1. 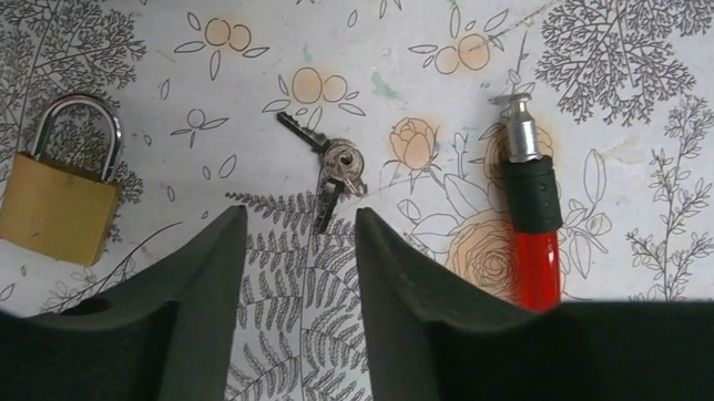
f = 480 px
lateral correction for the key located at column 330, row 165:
right
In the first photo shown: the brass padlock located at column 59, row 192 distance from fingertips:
0.085 metres
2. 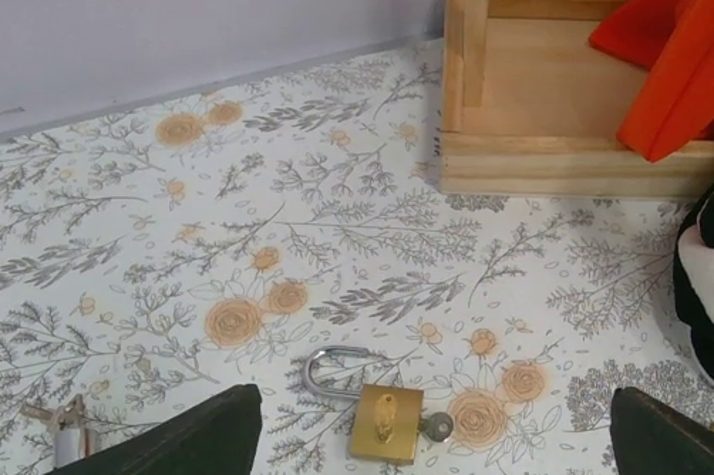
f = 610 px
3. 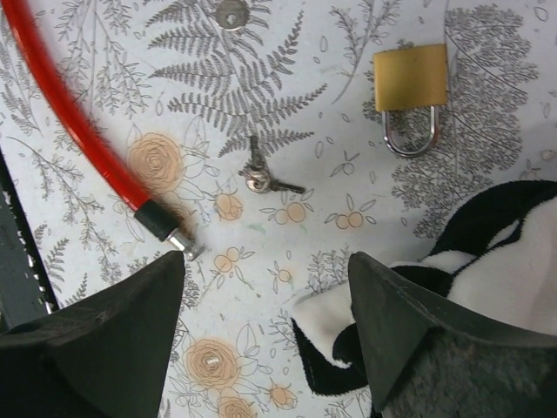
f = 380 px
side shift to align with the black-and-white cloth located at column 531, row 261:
right 0.112 metres
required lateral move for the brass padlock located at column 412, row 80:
right
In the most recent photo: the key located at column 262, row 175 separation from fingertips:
0.093 metres
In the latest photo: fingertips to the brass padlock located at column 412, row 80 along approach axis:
0.100 metres
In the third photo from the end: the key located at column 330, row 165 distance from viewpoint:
0.175 metres
